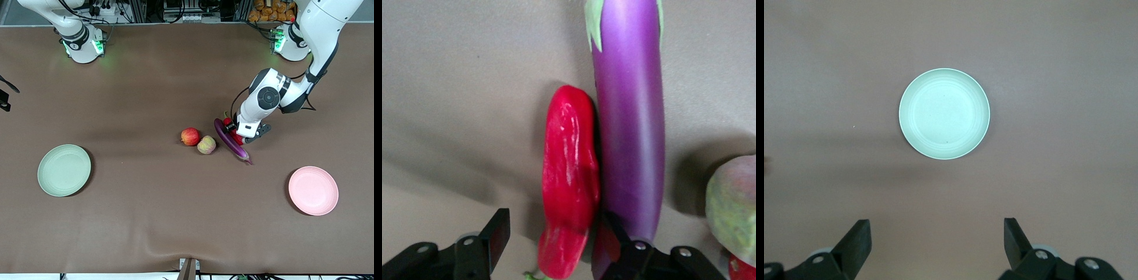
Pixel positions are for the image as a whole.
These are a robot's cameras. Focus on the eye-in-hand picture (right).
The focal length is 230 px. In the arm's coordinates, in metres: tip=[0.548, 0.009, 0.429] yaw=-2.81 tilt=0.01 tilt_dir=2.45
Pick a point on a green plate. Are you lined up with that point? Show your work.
Green plate: at (943, 113)
Where the gripper would land: (945, 143)
Gap right in the picture ~ -0.003 m
Gap up in the picture ~ 0.077 m
Picture right, in the arm's axes = (cos(yaw), sin(yaw)) = (cos(-2.81), sin(-2.81)) = (-0.946, -0.326)
Picture up, in the arm's axes = (-sin(yaw), cos(yaw)) = (0.326, -0.946)
Move = gap right * picture right + gap up * picture up = -0.003 * (-0.946, -0.326) + 0.077 * (0.326, -0.946) = (0.028, -0.072) m
Goal = tip + move = (0.548, 0.009) + (0.028, -0.072) = (0.576, -0.063) m
Distance to move = sqrt(0.028**2 + (-0.072)**2) = 0.077 m
Lined up (within 0.02 m)? 0.077 >= 0.02, so no
